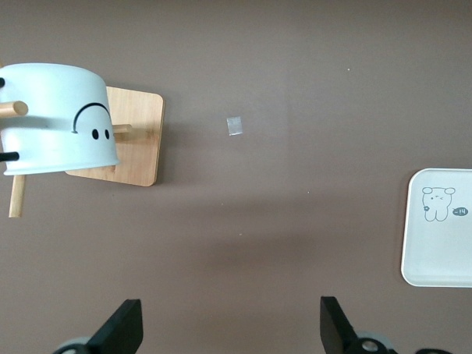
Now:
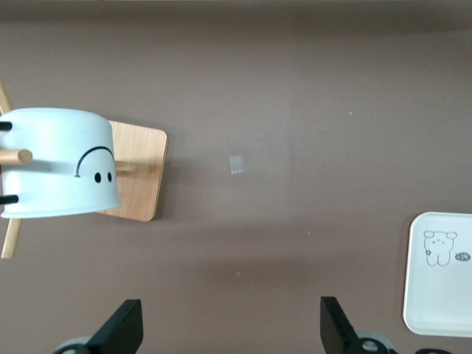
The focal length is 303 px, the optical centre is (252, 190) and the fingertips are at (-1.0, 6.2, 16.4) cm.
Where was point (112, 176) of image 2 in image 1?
[109, 134]
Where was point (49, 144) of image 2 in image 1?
[44, 100]
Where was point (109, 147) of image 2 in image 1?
[105, 105]
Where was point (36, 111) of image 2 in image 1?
[29, 67]
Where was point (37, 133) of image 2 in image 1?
[31, 89]
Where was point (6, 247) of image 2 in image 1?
[13, 206]
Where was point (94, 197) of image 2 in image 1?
[93, 153]
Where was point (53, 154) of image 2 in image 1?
[49, 110]
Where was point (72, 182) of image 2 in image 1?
[70, 138]
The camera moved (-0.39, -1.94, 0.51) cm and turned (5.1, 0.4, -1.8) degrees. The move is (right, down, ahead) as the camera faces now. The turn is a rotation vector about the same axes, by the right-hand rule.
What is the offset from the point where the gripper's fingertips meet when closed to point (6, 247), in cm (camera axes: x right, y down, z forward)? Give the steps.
Same point in image 1: (13, 206)
Lens distortion: small
Without the rotation = (13, 206) rotated by (-5.1, -0.4, 1.8) degrees = (7, 226)
Parallax in y = 226 - 247 = -21 px
Pixels from centre = 226 - 190 = 36 px
Depth = (focal length * move down - pixels from centre * move ahead) / parallax = (303 * (-1.94) - 36 * 0.51) / (-21) = (-587.82 - 18.36) / (-21) = -606.18 / (-21) = 28.9 cm
Right of the camera ~ -23.7 cm
Down from the camera ~ 5.5 cm
From the fingertips = (right, down, depth) - fingertips = (-23.7, 5.5, 28.9) - (-1.0, 6.2, 16.4) = (-22.7, -0.7, 12.5) cm
If I closed now, would that point be between the fingertips? no
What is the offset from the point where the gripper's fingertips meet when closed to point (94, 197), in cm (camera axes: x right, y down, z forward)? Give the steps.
Same point in image 1: (93, 153)
Lens distortion: small
Without the rotation = (93, 153) rotated by (-5.1, -0.4, 1.8) degrees = (92, 175)
Parallax in y = 175 - 197 = -22 px
Pixels from centre = 175 - 190 = -15 px
Depth = (focal length * move down - pixels from centre * move ahead) / parallax = (303 * (-1.94) - (-15) * 0.51) / (-22) = (-587.82 - (-7.65)) / (-22) = -580.17 / (-22) = 26.4 cm
Right of the camera = (x - centre x) * depth / focal length = (94 - 252) * 26.4 / 303 = -13.8 cm
Down from the camera = (y - centre y) * depth / focal length = (197 - 190) * 26.4 / 303 = 0.6 cm
From the fingertips = (right, down, depth) - fingertips = (-13.8, 0.6, 26.4) - (-1.0, 6.2, 16.4) = (-12.8, -5.6, 10.0) cm
If I closed now, would that point be between the fingertips? no
